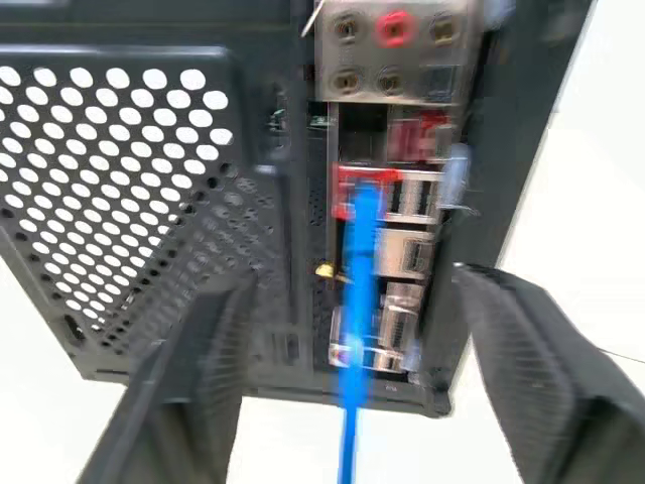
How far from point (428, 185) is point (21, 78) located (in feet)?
0.412

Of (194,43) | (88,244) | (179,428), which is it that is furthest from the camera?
(88,244)

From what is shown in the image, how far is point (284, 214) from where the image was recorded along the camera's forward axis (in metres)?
0.136

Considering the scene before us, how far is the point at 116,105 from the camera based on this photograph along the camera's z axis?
0.117 m

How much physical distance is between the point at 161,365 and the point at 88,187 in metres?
0.099

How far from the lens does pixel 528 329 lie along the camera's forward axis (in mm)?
70

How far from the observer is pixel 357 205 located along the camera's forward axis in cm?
12.4

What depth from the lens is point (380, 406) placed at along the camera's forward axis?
203 millimetres

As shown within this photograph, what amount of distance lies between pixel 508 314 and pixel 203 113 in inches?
3.76

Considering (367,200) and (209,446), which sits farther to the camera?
(367,200)

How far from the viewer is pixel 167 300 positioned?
170 millimetres

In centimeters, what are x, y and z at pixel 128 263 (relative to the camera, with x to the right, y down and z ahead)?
(-7.6, 0.9, 15.9)

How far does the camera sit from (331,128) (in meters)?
0.116

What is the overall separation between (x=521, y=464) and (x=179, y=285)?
0.436 ft

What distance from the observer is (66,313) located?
18.0 cm

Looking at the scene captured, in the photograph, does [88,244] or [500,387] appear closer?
[500,387]

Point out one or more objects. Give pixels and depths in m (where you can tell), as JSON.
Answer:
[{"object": "blue ethernet cable", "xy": [355, 303]}, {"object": "port", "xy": [359, 191], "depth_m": 0.126}, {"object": "vent grid", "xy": [112, 170], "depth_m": 0.132}]

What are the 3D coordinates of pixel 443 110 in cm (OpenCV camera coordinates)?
(3.5, -3.6, 11.0)
